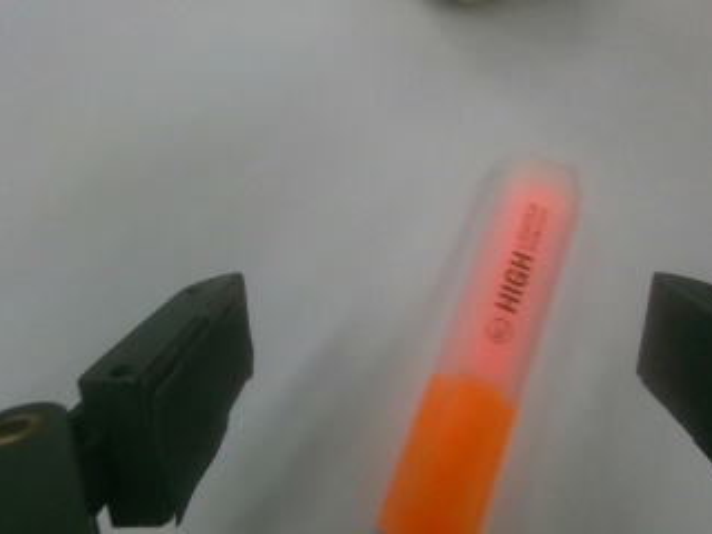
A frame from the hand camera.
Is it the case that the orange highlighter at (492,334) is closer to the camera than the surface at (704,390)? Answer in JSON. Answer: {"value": false}
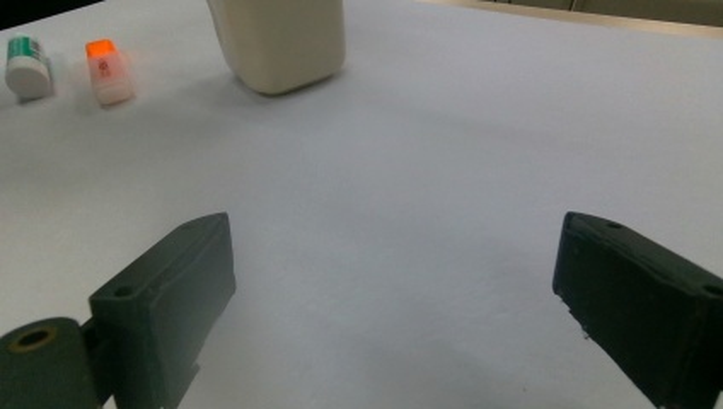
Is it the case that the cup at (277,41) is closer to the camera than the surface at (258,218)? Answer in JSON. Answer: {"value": false}
